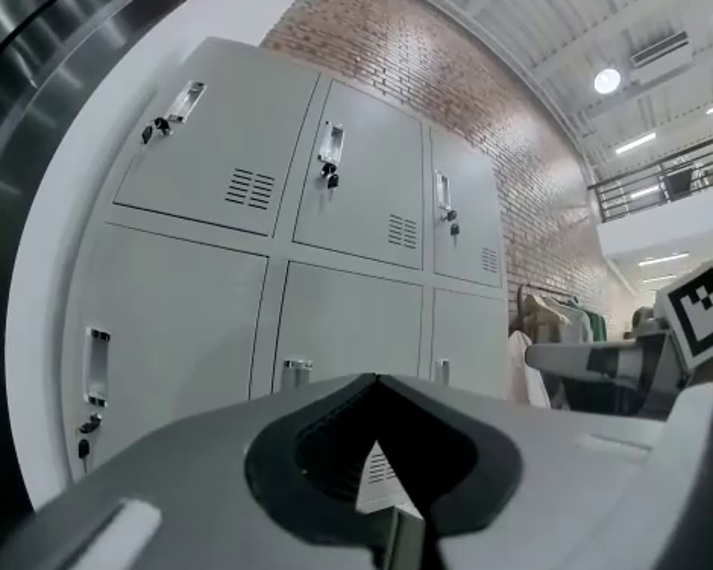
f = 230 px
Work out which of the surface at (x=278, y=214) and the surface at (x=449, y=329) is closer to the camera.
Answer:
The surface at (x=278, y=214)
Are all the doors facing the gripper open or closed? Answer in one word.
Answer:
Closed
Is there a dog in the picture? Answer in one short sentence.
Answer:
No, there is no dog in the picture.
How far does the lockers near (x=332, y=235) lie from the point of view of this shot?
Answer:
Around 338 millimetres
distance from camera to the surface at (x=232, y=138)?
Answer:
Around 282 millimetres
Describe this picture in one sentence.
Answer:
A gripper is in front of a bank of grey metal lockers with keys hanging from some of the locks, next to a brick wall with clothes hanging on a rack further back.
